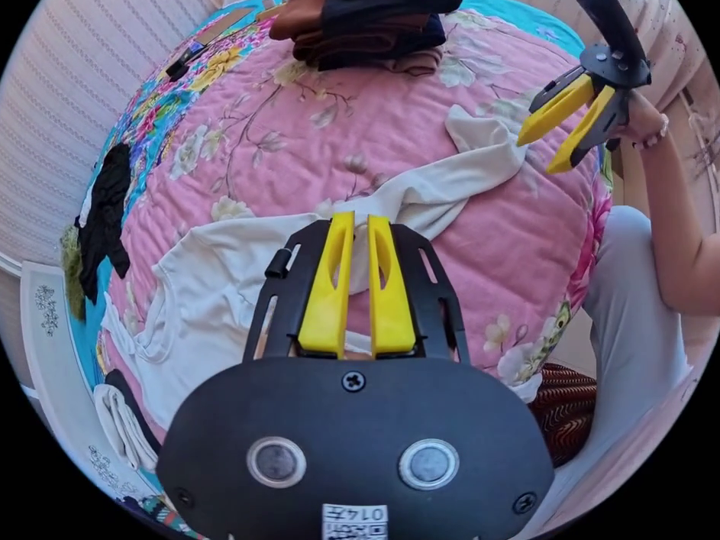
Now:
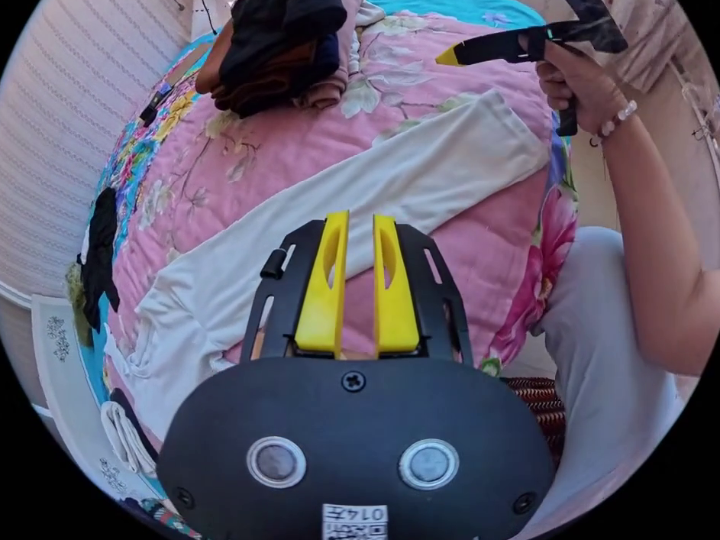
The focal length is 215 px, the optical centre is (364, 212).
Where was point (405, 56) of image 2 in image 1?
[485, 48]
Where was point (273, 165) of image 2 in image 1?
[378, 114]
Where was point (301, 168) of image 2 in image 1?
[412, 121]
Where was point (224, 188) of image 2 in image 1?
[307, 132]
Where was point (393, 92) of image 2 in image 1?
[484, 75]
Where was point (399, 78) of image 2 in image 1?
[485, 64]
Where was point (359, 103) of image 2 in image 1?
[456, 77]
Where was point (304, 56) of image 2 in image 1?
[417, 24]
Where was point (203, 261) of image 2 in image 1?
[280, 207]
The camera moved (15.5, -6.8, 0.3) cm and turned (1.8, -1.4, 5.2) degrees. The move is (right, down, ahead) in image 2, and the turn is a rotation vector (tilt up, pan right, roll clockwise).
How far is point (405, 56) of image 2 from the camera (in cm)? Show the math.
In image 1: (485, 48)
Lens distortion: too large to triangulate
Estimated depth: about 33.0 cm
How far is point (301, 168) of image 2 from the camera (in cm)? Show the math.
In image 1: (412, 121)
Lens distortion: small
With the camera's turn undone = (412, 121) rotated by (-1.8, 1.4, -5.2) degrees = (409, 124)
Shift in x = 409 - 301 = 108 px
Pixels from centre = 409 - 364 = 45 px
Depth = (focal length * move right - pixels from centre * move ahead) / shift = (215 * 15.5 - 45 * 0.3) / 108 = (3332.5 - 13.5) / 108 = 3319 / 108 = 30.7 cm
